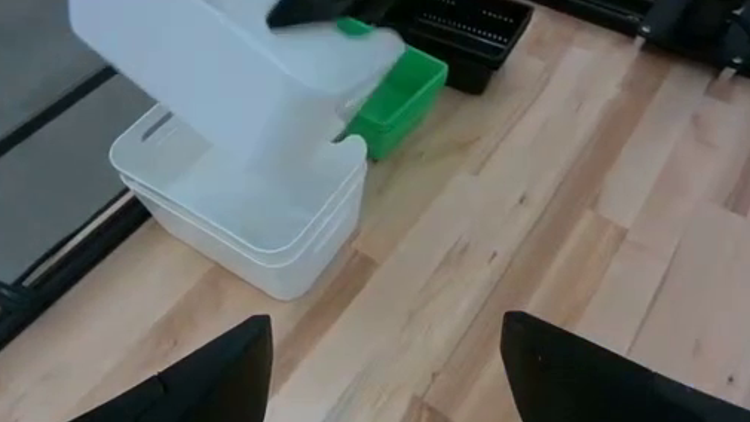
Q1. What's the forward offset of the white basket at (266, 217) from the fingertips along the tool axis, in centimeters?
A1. Roughly 38.2 cm.

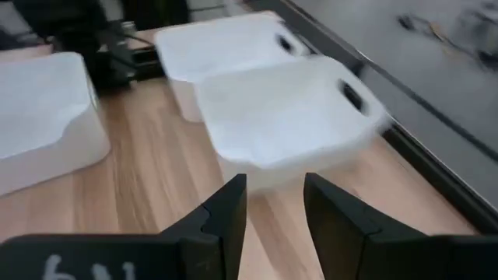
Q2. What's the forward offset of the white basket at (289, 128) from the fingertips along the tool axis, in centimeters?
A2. Roughly 26.1 cm.

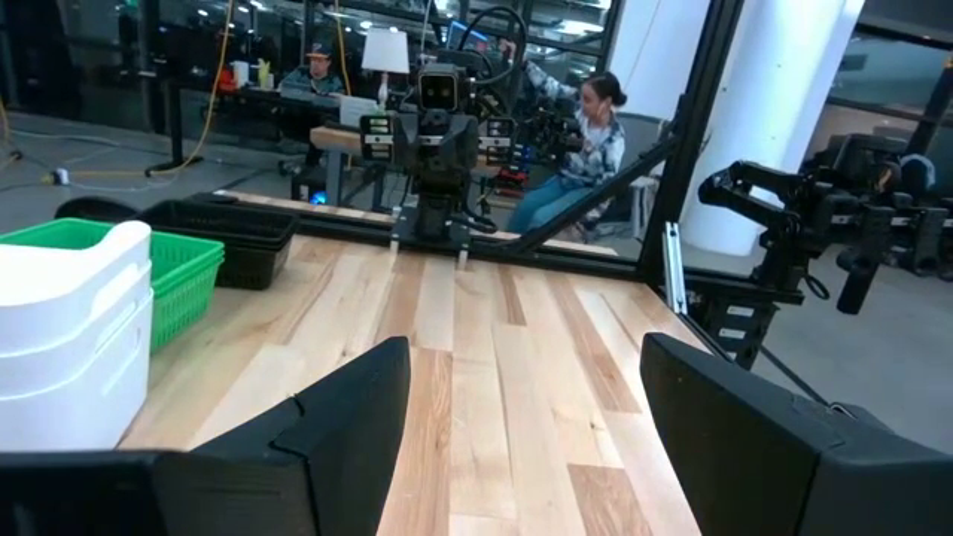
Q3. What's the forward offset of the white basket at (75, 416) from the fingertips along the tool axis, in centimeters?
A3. Roughly 12.1 cm.

